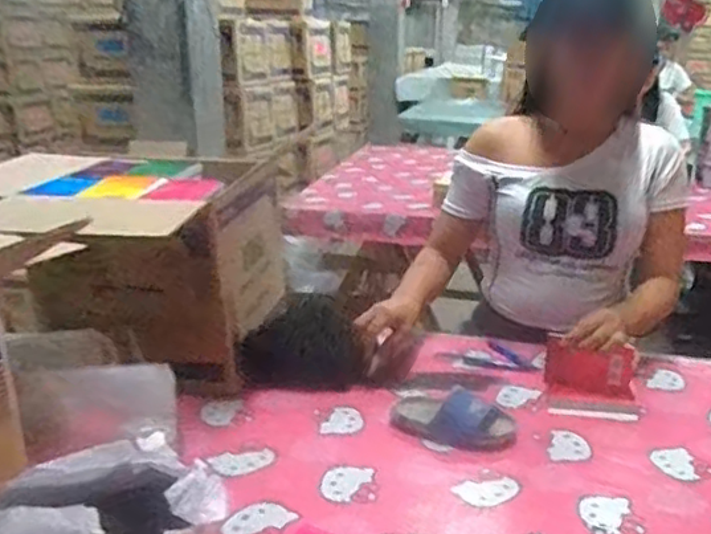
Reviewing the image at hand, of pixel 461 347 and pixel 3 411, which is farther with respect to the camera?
pixel 461 347

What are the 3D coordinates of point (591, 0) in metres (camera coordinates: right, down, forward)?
(0.416, -0.468, 1.319)

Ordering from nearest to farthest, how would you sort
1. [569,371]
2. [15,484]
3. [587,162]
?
[15,484]
[569,371]
[587,162]

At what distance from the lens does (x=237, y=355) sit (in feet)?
3.941

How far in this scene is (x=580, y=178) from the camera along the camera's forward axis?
51.15 inches

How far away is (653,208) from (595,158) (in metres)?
0.137

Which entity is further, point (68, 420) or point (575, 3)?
point (575, 3)

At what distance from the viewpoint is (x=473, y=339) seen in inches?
55.05

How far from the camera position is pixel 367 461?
1011mm

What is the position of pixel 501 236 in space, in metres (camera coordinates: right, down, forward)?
(0.269, -0.056, 1.378)

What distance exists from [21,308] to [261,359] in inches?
14.10

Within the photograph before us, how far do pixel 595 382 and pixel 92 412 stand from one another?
27.25 inches

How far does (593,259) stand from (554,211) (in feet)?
0.362

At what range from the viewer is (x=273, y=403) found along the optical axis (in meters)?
1.167

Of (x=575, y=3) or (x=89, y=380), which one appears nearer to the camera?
(x=89, y=380)

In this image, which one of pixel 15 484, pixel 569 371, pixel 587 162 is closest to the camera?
pixel 15 484

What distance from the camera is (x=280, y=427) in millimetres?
1112

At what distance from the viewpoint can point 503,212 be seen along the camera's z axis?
135.1 centimetres

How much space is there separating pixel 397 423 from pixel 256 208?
1.389 feet

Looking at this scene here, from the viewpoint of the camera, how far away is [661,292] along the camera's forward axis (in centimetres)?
125.6

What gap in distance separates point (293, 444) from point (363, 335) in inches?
8.42

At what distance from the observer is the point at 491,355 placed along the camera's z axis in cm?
133.9

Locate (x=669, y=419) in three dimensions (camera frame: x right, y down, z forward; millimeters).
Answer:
(472, 229, 1085)
